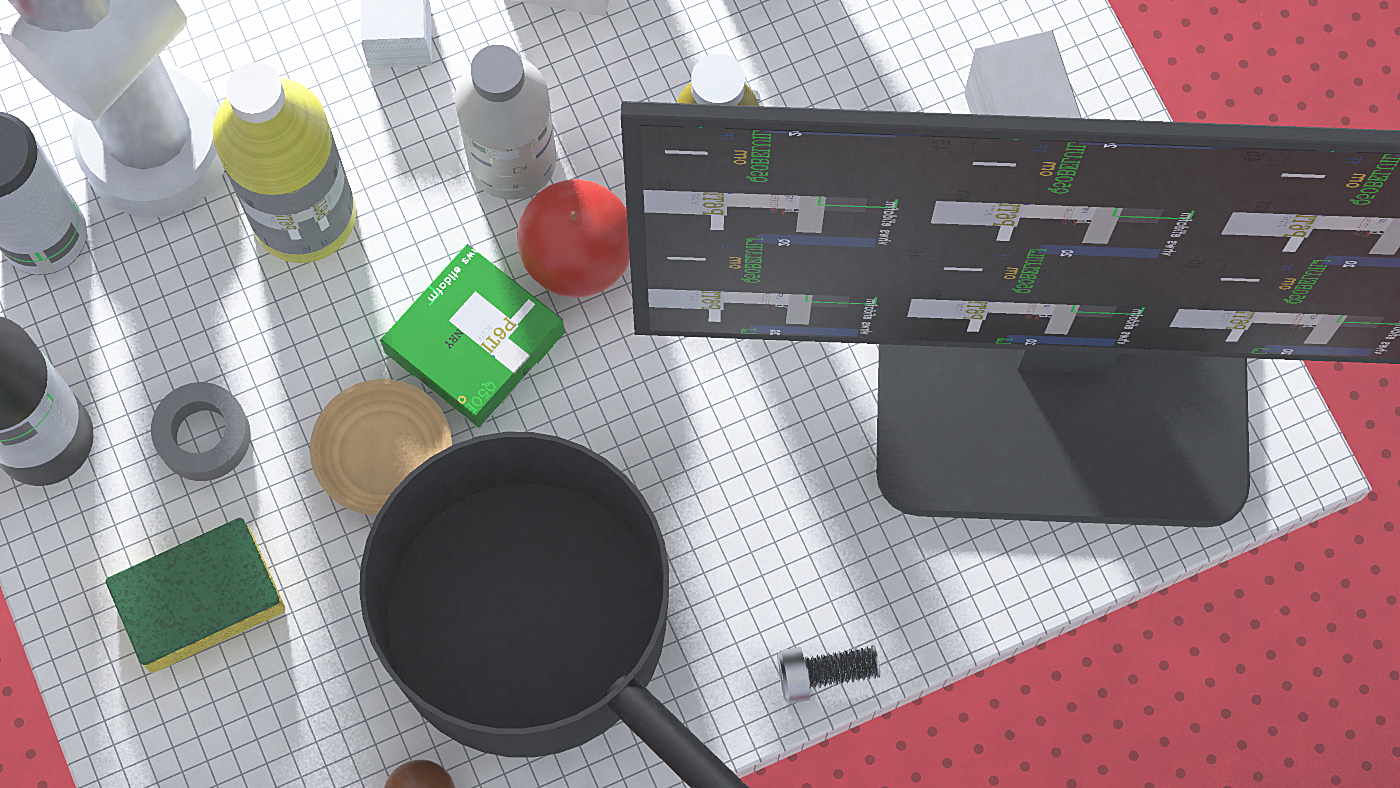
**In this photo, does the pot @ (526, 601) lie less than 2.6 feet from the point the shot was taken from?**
No.

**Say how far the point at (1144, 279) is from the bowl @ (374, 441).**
Around 1.5 feet.

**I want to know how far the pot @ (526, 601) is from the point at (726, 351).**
Around 0.6 feet.

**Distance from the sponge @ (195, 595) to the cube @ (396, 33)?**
Around 1.2 feet.

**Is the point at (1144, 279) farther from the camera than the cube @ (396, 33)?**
No.

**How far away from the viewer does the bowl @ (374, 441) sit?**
Around 5.0 feet.

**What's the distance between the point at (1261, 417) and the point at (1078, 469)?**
Around 0.4 feet.

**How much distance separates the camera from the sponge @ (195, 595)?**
Around 4.8 feet.

